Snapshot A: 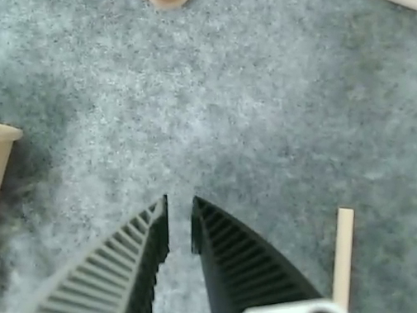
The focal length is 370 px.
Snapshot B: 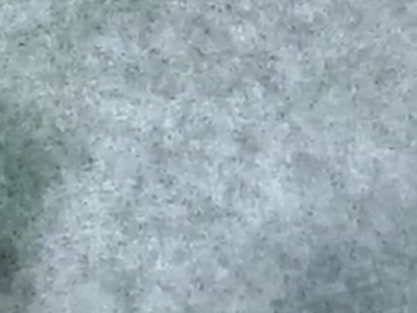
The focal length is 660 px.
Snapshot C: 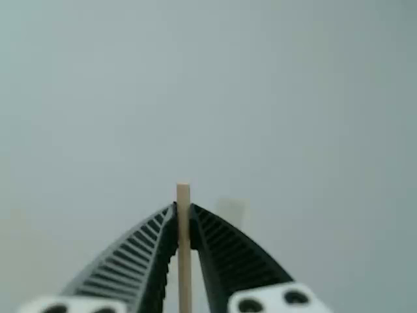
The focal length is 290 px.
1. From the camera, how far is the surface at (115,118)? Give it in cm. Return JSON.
{"value_cm": 47.7}
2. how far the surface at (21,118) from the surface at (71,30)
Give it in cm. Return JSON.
{"value_cm": 16.2}
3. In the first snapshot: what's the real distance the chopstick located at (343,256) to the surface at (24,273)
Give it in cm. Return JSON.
{"value_cm": 12.9}
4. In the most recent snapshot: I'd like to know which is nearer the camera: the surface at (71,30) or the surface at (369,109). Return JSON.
{"value": "surface at (71,30)"}
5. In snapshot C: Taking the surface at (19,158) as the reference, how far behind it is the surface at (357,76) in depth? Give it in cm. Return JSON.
{"value_cm": 12.6}
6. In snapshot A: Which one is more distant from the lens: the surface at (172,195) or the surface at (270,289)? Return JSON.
{"value": "surface at (172,195)"}
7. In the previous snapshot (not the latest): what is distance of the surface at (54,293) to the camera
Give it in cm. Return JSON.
{"value_cm": 16.1}
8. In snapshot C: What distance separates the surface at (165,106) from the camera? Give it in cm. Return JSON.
{"value_cm": 49.9}
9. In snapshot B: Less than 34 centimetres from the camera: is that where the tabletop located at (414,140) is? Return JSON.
{"value": true}
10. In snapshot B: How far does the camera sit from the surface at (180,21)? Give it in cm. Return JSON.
{"value_cm": 16.9}
